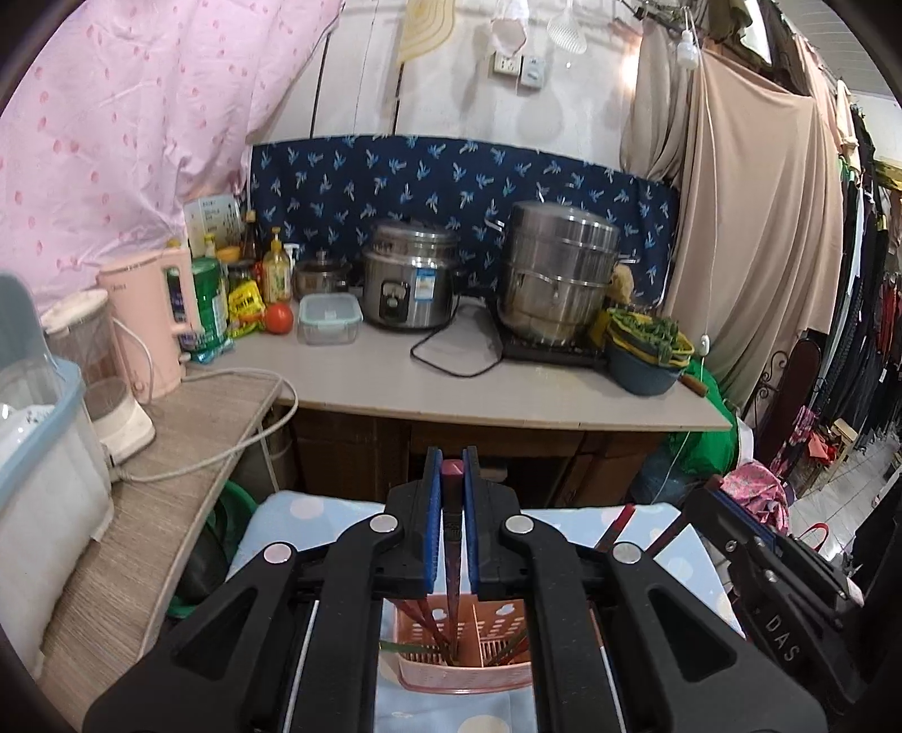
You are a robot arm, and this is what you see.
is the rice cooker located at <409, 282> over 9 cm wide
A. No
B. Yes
B
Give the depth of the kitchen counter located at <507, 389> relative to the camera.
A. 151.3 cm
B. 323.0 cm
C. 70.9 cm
C
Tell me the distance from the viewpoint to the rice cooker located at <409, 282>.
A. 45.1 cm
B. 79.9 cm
B
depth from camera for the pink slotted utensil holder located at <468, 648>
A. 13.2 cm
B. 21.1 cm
B
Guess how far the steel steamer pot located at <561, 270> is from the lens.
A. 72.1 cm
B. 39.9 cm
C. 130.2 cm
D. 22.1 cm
A
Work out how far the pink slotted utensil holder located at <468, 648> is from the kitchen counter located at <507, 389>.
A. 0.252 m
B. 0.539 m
B
